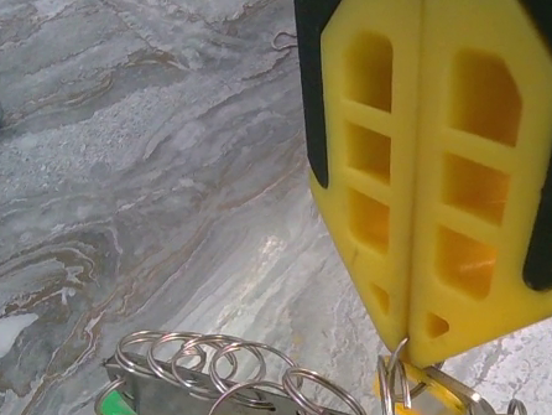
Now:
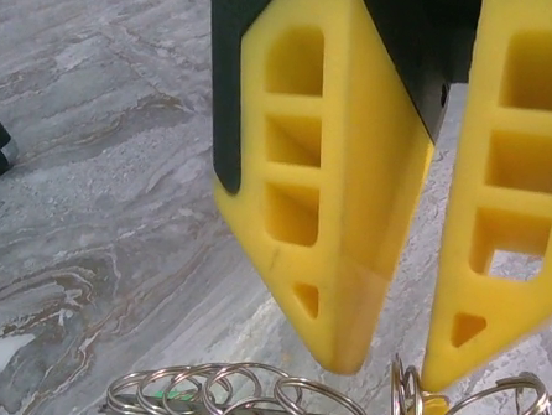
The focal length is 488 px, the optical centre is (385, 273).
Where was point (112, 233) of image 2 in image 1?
[110, 205]
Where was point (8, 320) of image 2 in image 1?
[9, 298]
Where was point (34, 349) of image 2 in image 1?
[38, 330]
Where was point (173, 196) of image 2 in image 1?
[173, 164]
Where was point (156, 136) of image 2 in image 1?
[151, 97]
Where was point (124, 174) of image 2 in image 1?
[119, 139]
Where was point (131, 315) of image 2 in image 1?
[136, 294]
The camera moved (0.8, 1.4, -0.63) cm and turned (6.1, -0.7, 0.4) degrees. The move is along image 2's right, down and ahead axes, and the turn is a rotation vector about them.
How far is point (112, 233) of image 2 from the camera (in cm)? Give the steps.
Match in image 1: (110, 205)
Lens distortion: small
With the camera's turn undone = (110, 205) rotated by (-6.1, 0.7, -0.4) degrees = (120, 260)
Parallax in y = 260 - 233 = 27 px
Pixels from centre = 260 - 273 = -13 px
Depth = (focal length * move down - pixels from centre * move ahead) / parallax = (488 * 1.4 - (-13) * (-0.63)) / 27 = (683.2 - 8.19) / 27 = 675.01 / 27 = 25.0 cm
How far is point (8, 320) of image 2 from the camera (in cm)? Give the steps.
Match in image 1: (9, 298)
Lens distortion: too large to triangulate
Depth by eye ≈ 22.4 cm
